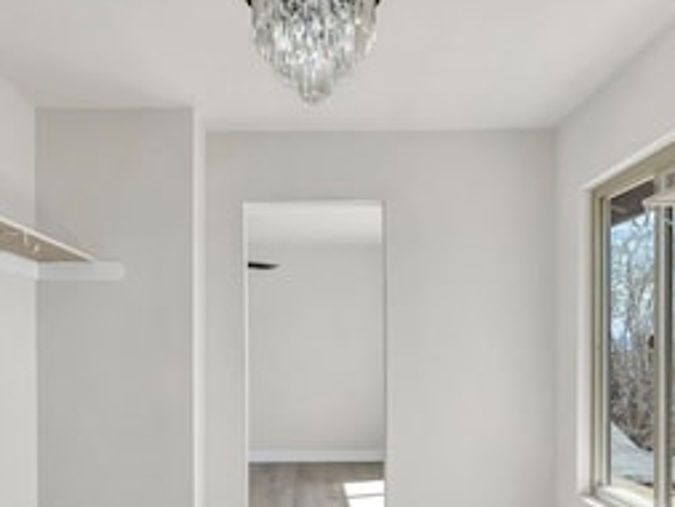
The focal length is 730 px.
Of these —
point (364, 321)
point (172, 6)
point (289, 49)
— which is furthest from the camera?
point (364, 321)

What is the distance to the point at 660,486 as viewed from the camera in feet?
9.95

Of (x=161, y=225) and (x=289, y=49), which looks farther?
(x=161, y=225)

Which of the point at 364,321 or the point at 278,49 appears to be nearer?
the point at 278,49

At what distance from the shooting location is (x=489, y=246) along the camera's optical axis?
4174 mm

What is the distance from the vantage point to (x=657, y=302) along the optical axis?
316 centimetres

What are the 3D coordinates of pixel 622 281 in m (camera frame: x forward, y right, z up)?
(3.58, 1.36, -0.16)

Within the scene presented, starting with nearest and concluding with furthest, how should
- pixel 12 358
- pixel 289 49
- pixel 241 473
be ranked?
pixel 289 49
pixel 12 358
pixel 241 473

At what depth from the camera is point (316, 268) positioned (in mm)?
9225

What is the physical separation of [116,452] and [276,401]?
18.0ft

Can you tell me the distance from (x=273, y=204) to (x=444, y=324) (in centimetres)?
116

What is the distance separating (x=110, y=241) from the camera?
3.68m

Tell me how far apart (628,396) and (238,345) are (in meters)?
2.01

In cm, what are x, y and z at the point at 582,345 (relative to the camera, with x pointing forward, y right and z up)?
(377, 125, -49)

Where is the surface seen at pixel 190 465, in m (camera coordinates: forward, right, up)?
(3.51, -0.74, -1.07)

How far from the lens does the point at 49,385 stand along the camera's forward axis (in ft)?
11.6

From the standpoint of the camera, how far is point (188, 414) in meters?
3.54

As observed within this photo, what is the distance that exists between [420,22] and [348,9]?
2.95 ft

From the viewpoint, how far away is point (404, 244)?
4143 mm

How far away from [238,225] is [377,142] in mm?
900

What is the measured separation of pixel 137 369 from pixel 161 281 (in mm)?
457

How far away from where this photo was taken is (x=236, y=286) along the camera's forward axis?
4065mm
